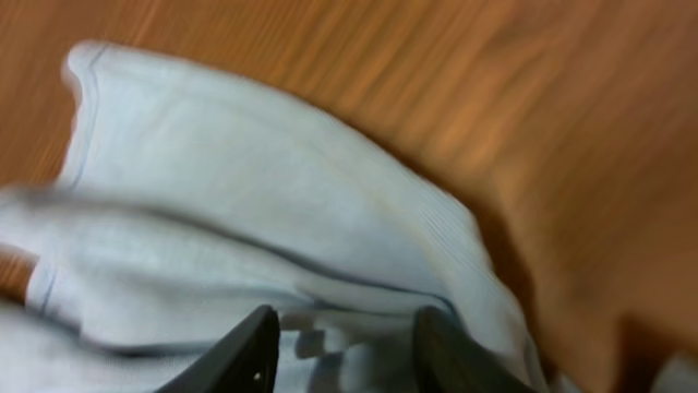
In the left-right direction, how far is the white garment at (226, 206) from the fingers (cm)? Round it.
4 left
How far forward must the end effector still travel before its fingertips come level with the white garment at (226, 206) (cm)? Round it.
4
